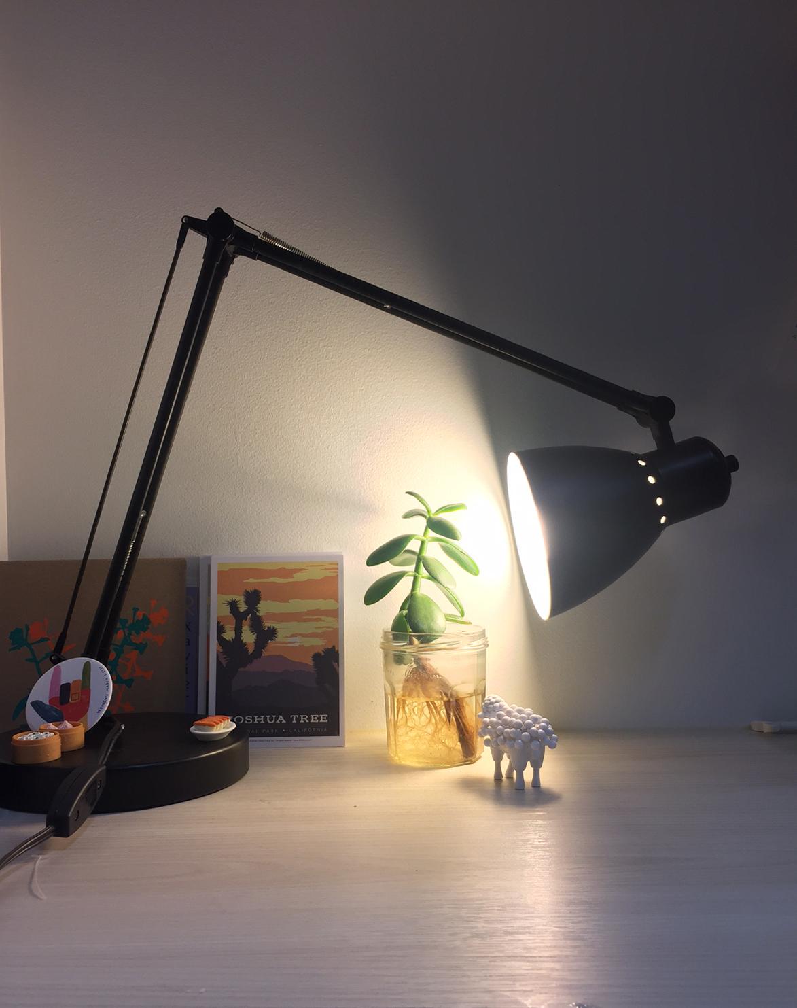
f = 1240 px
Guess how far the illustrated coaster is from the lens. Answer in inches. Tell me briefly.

That's 35.2 inches.

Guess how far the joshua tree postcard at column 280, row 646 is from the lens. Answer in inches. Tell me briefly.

That's 39.6 inches.

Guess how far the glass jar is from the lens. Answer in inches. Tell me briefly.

That's 37.2 inches.

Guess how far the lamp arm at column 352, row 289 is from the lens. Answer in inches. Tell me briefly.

That's 34.5 inches.

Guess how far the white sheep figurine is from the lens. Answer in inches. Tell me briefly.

That's 35.1 inches.

